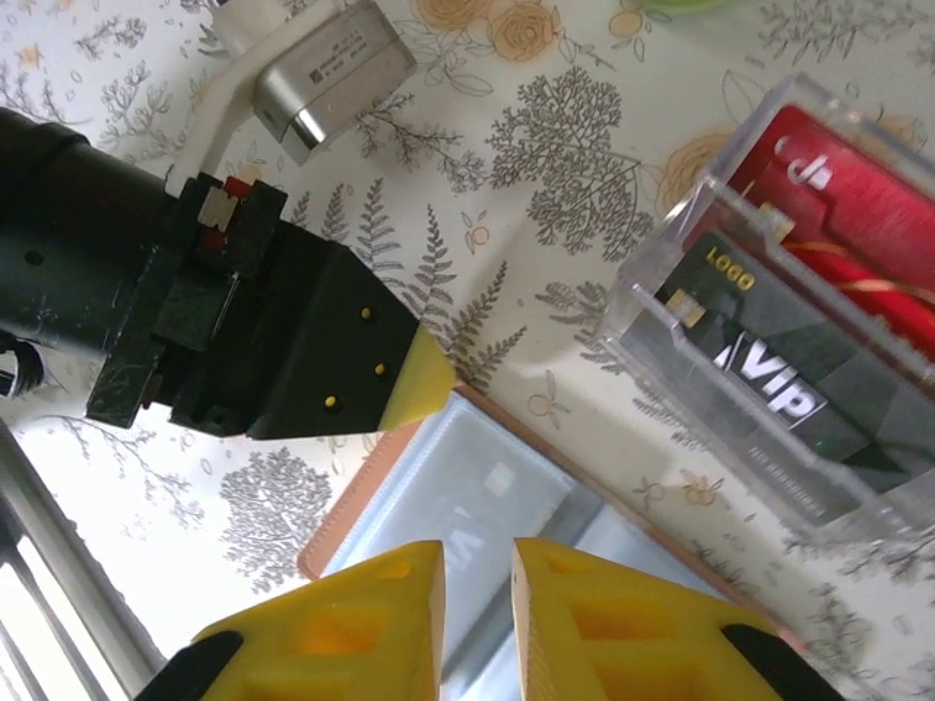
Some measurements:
Gripper-frame vertical error to the red credit card?
It's 3.9 cm up.
You're trying to reach the red credit card. Move left or right?
Going by the photo, right.
If we only count the gripper's forward direction, how far is the red credit card from the fingertips?
7.6 cm along the approach axis.
